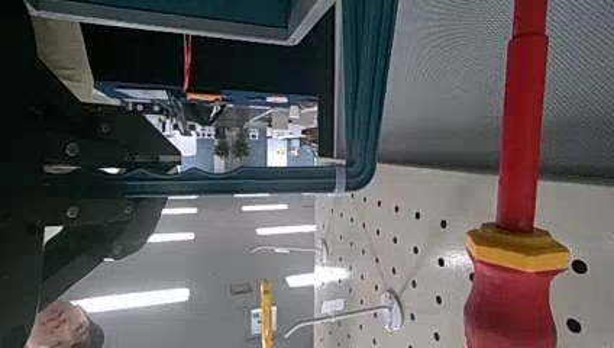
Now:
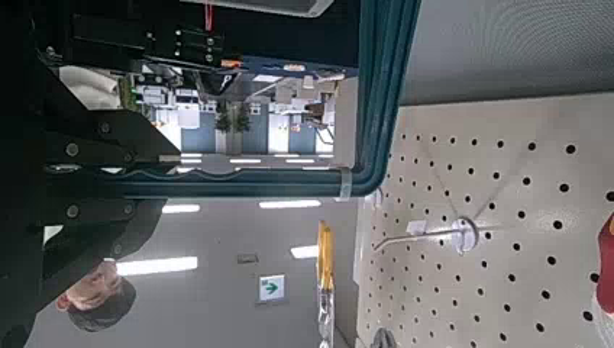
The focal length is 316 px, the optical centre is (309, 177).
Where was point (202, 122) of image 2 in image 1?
[199, 149]
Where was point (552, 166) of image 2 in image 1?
[461, 249]
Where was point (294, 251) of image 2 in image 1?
[289, 279]
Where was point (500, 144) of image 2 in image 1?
[417, 215]
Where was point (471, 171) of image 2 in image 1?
[395, 241]
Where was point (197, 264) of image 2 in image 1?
[189, 296]
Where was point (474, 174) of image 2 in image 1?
[397, 245]
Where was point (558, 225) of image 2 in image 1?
hidden
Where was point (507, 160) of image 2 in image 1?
[423, 234]
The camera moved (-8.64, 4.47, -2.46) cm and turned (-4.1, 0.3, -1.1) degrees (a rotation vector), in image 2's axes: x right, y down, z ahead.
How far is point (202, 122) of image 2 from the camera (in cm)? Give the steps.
Match in image 1: (199, 149)
Lens distortion: small
Without the rotation = (199, 149) rotated by (4.1, -0.3, 1.1) degrees = (197, 124)
Parallax in x = 197 - 202 = -5 px, too small to triangulate
Estimated depth ≈ 617.5 cm
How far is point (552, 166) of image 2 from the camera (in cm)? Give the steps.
Match in image 1: (461, 249)
Lens distortion: small
Without the rotation = (461, 249) rotated by (4.1, -0.3, 1.1) degrees = (456, 228)
Parallax in x = 456 - 552 = -96 px
Pixels from centre = 456 - 309 = 147 px
Depth = (focal length * move right - pixels from centre * move ahead) / parallax = (316 * (-8.64) - 147 * (-2.46)) / (-96) = (-2730.24 - (-361.62)) / (-96) = -2368.62 / (-96) = 24.7 cm
